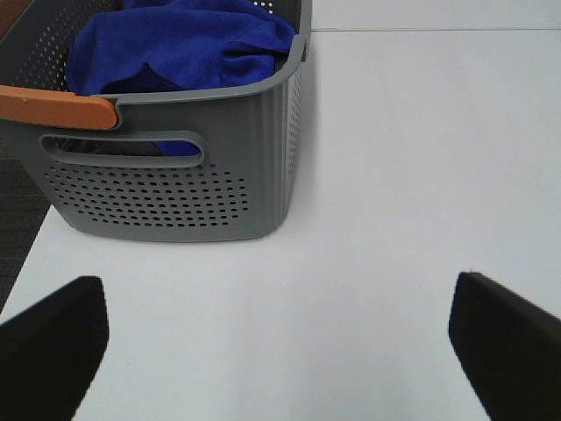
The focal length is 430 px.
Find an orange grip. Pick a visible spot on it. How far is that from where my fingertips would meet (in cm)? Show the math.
Where the fingertips would meet: pixel (278, 305), depth ≈ 12.1 cm
Orange grip: pixel (53, 109), depth ≈ 28.2 cm
Ahead = object depth − fingertip depth = 28.2 − 12.1 = 16.1 cm
Right of the fingertips ≈ -14.6 cm
Down from the fingertips ≈ -8.5 cm
Distance = √(ahead² + right² + down²) = √(16.1² + (-14.6)² + (-8.5)²) = 23.3 cm
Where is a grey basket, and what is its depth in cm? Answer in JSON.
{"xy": [176, 188], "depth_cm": 35.5}
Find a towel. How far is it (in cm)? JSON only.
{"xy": [185, 45], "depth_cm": 53.2}
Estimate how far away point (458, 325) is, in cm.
11.8
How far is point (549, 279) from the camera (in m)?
0.396
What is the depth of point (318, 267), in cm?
40.9
